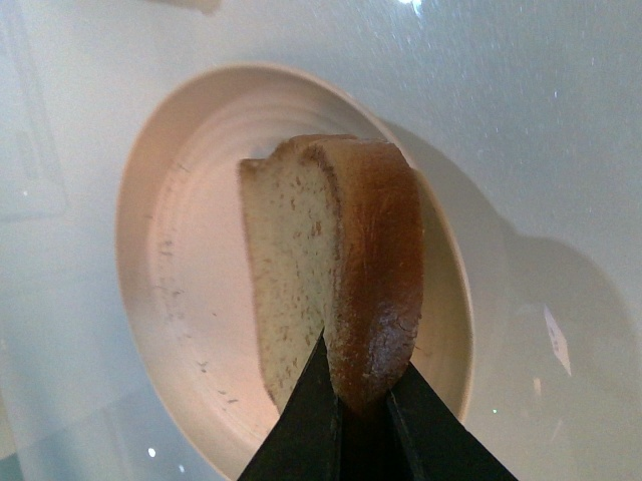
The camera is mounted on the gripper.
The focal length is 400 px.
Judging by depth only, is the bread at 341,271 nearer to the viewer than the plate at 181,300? Yep
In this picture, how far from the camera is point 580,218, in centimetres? 14.1cm
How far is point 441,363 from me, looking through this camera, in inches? 6.4in
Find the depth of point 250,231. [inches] 7.9in
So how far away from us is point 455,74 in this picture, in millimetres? 159mm
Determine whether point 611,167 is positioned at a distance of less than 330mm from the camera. Yep
